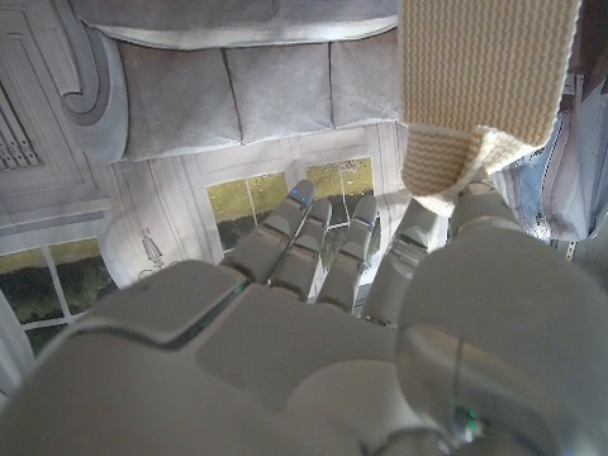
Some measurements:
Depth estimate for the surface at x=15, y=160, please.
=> Depth: 525 millimeters.
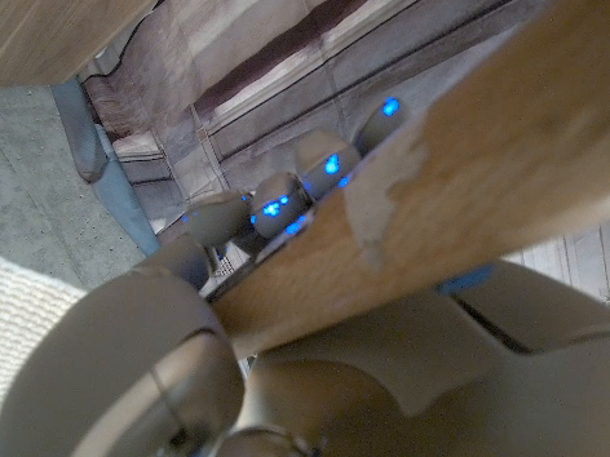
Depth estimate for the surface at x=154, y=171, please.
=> Depth: 743 millimeters.
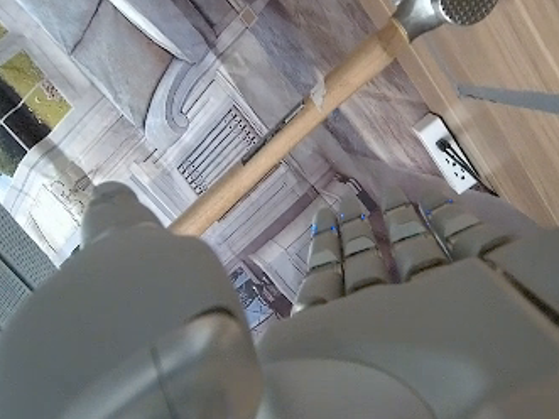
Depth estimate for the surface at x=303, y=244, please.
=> Depth: 791 millimeters.
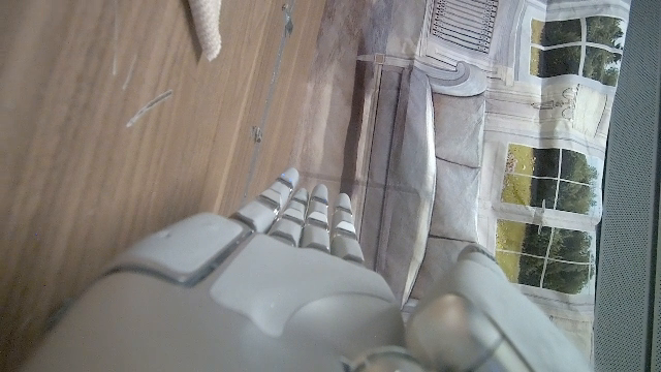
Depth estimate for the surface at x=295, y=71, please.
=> Depth: 471 millimeters.
